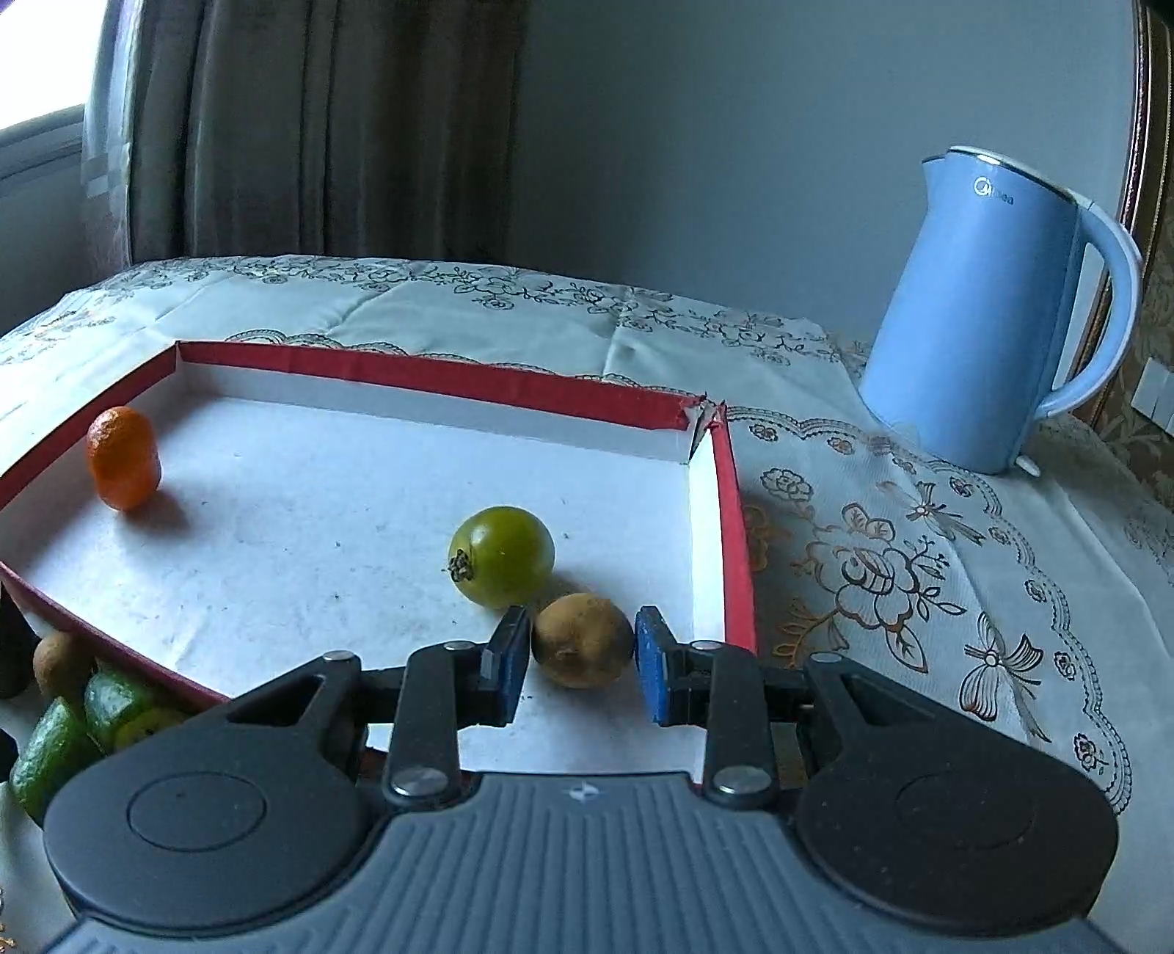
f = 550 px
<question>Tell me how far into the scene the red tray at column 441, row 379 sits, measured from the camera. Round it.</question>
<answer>In this image, the depth of the red tray at column 441, row 379 is roughly 26 cm.</answer>
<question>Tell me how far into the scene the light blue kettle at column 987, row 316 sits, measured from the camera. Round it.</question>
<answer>In this image, the depth of the light blue kettle at column 987, row 316 is roughly 29 cm.</answer>
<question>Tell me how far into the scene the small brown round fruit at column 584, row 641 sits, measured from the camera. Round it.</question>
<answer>In this image, the depth of the small brown round fruit at column 584, row 641 is roughly 13 cm.</answer>
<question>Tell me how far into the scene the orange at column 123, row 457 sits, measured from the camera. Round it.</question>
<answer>In this image, the depth of the orange at column 123, row 457 is roughly 17 cm.</answer>
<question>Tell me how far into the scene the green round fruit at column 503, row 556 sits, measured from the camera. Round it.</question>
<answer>In this image, the depth of the green round fruit at column 503, row 556 is roughly 17 cm.</answer>
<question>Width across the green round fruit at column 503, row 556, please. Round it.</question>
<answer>In reality, the green round fruit at column 503, row 556 is 3 cm wide.</answer>
